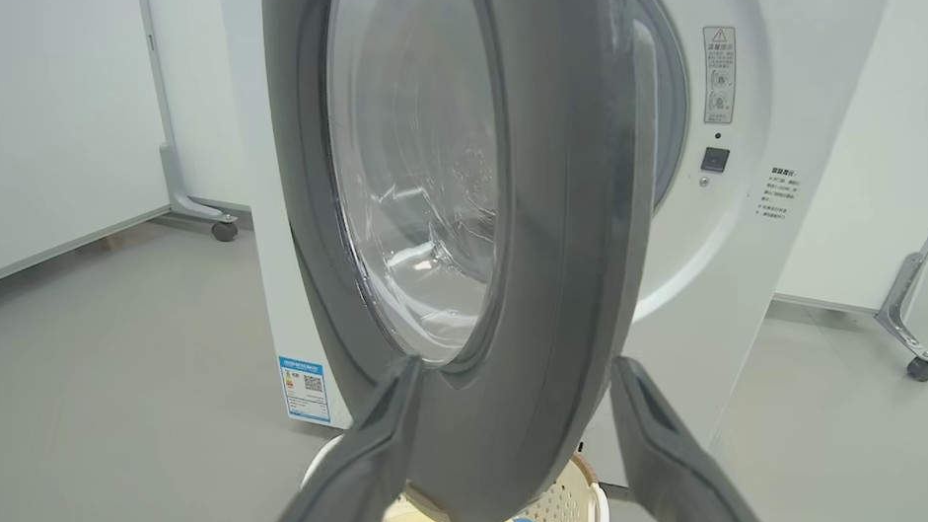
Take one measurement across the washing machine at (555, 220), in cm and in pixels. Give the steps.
Physical size ≈ 56.8 cm
Endpoints: (253, 220), (801, 220)
Apparent size = 801 - 253 = 548 px
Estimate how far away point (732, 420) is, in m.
0.838
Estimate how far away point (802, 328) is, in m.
1.173
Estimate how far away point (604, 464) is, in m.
0.635
